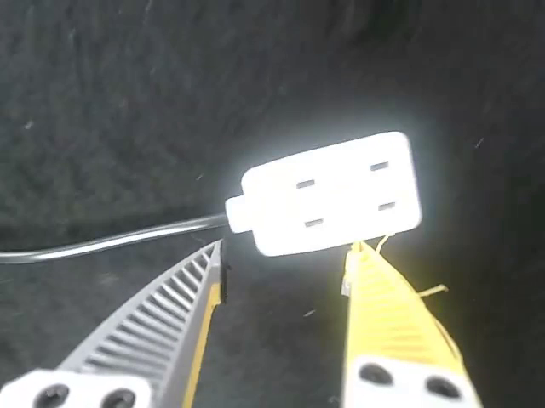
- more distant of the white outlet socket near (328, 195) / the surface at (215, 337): The surface at (215, 337).
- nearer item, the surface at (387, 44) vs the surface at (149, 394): The surface at (149, 394).
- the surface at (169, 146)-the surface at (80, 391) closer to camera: The surface at (80, 391).
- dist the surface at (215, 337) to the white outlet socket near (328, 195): 7.1 cm.
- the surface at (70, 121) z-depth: 13.7 cm.
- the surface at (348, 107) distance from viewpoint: 13.4 cm.
